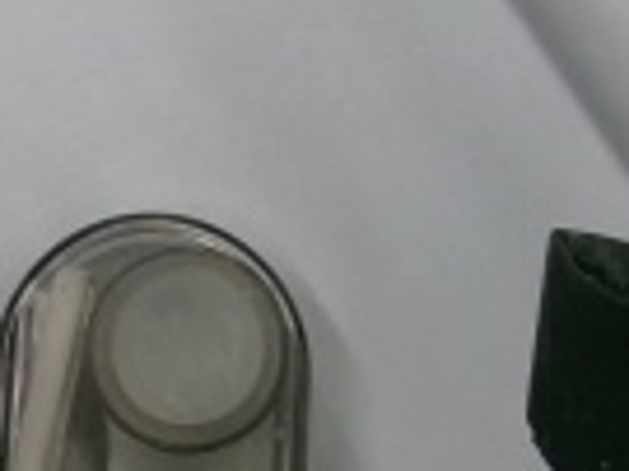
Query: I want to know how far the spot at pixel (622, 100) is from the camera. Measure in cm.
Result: 16.2 centimetres from the camera.
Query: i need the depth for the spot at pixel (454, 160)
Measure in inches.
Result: Its depth is about 6.2 inches.
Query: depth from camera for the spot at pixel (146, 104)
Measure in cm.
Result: I'd say 15.2 centimetres.
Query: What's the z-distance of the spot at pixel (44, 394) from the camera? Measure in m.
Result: It's roughly 0.125 metres from the lens.
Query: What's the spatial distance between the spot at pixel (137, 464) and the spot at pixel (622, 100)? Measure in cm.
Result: About 9.2 centimetres, straight-line.
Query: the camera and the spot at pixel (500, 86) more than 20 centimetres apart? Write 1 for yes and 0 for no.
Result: 0
